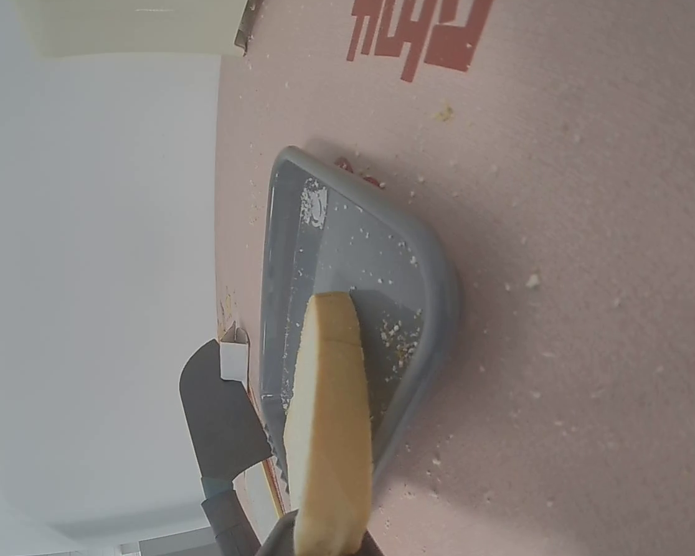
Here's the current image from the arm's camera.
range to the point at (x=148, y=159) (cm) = 37.0
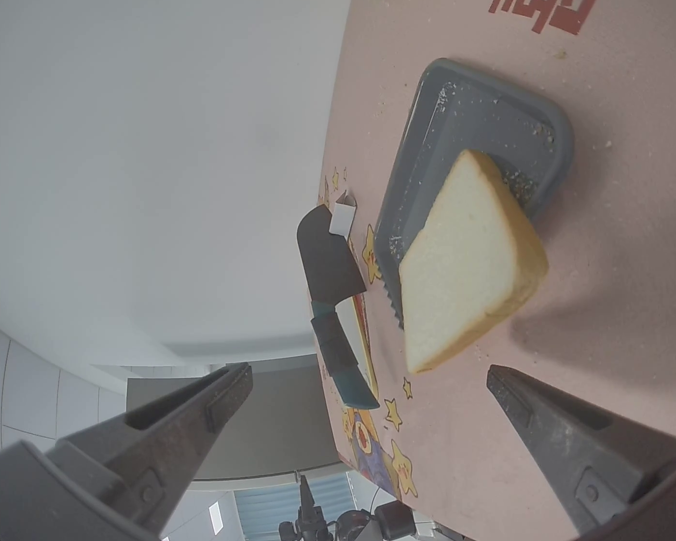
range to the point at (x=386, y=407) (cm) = 26.0
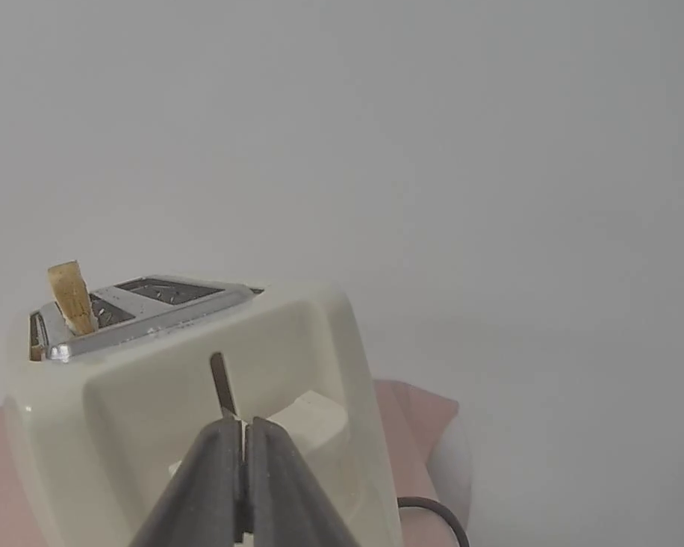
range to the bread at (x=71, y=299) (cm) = 12.2
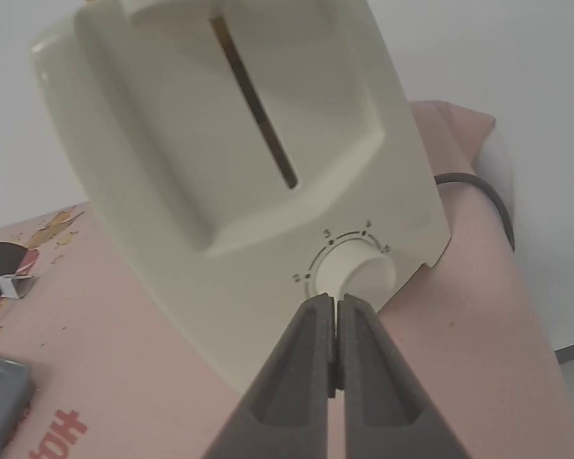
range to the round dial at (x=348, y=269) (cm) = 11.0
